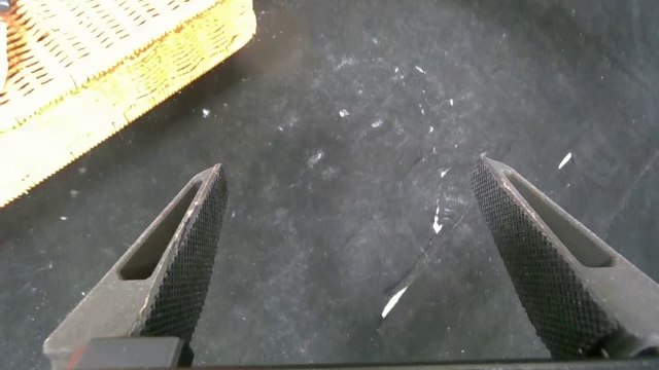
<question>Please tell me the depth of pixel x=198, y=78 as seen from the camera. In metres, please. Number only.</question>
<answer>0.255</answer>
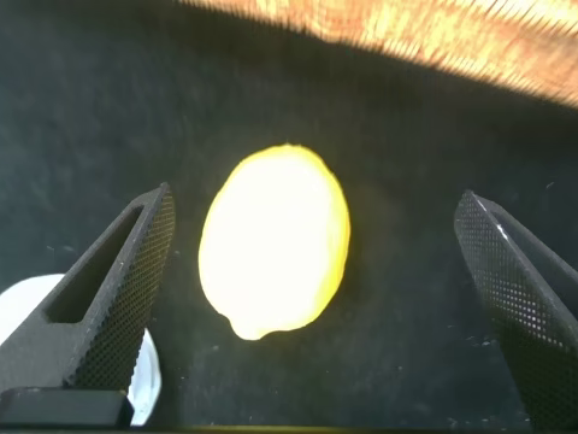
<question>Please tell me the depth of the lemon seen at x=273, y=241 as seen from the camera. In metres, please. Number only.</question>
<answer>0.164</answer>
